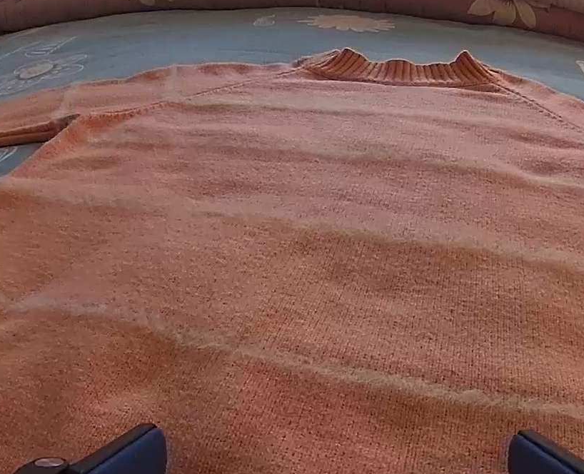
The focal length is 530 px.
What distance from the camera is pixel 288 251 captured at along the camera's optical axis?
24.4 centimetres

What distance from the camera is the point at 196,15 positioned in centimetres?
96.0

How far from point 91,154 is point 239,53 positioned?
316mm

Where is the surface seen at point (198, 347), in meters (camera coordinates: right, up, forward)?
(-0.035, -0.040, 0.191)

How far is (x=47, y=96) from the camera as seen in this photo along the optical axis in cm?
49.8

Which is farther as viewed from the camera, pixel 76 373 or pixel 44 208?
pixel 44 208

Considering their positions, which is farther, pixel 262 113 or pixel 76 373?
pixel 262 113

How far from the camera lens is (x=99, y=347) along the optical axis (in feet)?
0.633

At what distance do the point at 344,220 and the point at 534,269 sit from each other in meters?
0.095

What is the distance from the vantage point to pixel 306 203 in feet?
0.928

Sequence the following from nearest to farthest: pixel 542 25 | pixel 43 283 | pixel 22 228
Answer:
pixel 43 283 < pixel 22 228 < pixel 542 25

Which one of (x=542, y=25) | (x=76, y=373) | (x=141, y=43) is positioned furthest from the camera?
(x=542, y=25)

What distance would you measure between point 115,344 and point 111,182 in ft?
0.514

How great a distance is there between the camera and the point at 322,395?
0.170 meters

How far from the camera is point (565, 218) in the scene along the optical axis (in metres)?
0.261

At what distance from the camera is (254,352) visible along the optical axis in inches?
7.38

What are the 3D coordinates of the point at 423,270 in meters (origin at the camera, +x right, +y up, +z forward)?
(0.057, -0.014, 0.227)

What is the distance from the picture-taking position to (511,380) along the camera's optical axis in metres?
0.169

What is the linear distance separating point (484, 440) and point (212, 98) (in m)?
0.384

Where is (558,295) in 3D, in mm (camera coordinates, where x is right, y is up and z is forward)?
(114, -23, 207)

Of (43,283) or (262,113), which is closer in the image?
(43,283)

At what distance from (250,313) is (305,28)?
0.655 metres

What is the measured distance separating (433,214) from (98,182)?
20.6 centimetres
